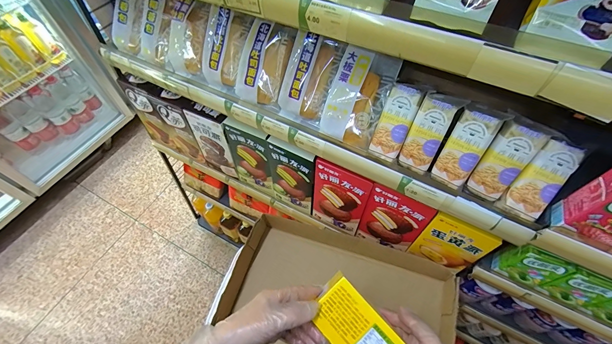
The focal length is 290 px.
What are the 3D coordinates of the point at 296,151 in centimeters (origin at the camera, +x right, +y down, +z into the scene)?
(-1.8, -4.1, 56.9)

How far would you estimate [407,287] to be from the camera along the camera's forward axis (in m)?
0.583

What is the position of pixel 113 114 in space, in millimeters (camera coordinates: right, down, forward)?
(-1063, -317, 1587)

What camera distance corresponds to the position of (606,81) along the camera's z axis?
272mm

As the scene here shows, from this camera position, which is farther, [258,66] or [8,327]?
[8,327]

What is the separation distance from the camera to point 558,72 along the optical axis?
0.929 feet

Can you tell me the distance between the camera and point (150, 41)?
600mm

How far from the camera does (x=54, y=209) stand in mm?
1450

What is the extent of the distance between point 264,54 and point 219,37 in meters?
0.099

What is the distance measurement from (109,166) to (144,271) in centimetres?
67.5

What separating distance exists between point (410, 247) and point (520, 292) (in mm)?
194

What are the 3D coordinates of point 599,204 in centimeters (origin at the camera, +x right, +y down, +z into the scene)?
(32.8, 3.6, 32.1)

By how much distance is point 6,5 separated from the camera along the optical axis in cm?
111.8

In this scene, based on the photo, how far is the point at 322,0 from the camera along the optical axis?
362 mm

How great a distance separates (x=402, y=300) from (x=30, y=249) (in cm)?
166.1

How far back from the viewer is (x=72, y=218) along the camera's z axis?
56.08 inches

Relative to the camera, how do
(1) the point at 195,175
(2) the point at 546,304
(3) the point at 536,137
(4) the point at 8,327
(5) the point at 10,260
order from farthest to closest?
(5) the point at 10,260 → (4) the point at 8,327 → (1) the point at 195,175 → (2) the point at 546,304 → (3) the point at 536,137

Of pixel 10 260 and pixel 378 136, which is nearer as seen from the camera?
pixel 378 136

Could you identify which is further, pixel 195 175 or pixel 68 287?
pixel 68 287

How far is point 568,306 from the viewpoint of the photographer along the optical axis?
47.4cm

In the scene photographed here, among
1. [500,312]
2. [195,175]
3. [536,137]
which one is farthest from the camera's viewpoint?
[195,175]

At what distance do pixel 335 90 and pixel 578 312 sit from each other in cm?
54.0

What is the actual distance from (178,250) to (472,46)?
4.617 ft
